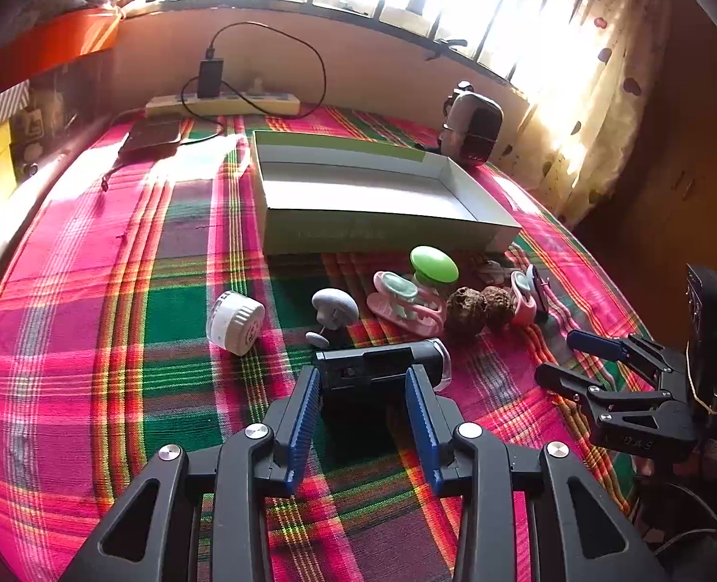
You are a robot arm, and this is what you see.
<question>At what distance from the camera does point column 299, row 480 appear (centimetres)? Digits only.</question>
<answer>7.0</answer>
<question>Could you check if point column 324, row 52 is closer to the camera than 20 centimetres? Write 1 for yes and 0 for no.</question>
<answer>0</answer>
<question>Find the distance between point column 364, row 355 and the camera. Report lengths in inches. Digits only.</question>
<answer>4.9</answer>
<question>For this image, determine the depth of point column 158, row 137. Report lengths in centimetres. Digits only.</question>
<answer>25.0</answer>
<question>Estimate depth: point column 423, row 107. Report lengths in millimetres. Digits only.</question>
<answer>605</answer>
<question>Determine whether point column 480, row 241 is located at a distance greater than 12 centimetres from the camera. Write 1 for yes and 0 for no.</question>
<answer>1</answer>
